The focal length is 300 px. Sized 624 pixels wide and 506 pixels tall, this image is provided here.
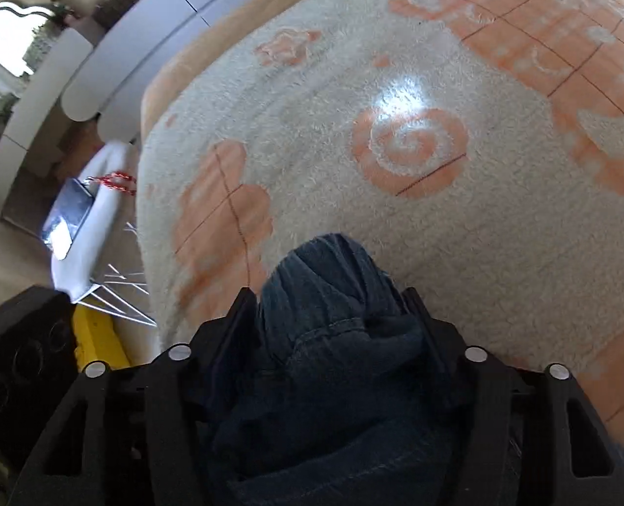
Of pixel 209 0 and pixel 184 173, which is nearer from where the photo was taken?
pixel 184 173

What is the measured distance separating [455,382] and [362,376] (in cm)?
2.8

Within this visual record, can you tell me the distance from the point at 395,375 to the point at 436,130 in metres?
0.127

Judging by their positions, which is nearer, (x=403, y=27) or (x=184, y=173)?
(x=403, y=27)

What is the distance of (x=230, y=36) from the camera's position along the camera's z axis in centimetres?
30.4

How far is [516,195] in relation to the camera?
0.117 metres

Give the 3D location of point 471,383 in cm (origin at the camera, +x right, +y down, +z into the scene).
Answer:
(4.2, 3.6, 6.7)

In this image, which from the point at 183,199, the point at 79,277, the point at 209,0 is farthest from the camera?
the point at 209,0

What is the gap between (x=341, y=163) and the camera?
166 millimetres

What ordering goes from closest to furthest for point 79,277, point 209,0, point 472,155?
point 472,155
point 79,277
point 209,0

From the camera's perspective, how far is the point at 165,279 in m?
0.214

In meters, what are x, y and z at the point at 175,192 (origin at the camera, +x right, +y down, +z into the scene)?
(-0.116, -0.049, 0.233)

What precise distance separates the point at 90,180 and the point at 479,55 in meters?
0.589

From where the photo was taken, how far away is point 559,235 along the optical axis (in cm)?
10.3

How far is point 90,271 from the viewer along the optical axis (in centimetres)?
39.2

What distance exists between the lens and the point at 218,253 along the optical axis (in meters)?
0.192

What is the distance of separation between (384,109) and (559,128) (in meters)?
0.107

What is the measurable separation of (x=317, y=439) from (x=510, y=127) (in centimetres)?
16.9

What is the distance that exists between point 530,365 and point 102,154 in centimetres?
69.6

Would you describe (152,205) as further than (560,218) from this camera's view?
Yes

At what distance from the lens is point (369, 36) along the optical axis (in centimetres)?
19.1

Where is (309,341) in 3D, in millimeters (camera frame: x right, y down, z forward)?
(-1, 26, 86)

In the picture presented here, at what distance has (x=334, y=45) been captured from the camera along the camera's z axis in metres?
0.205
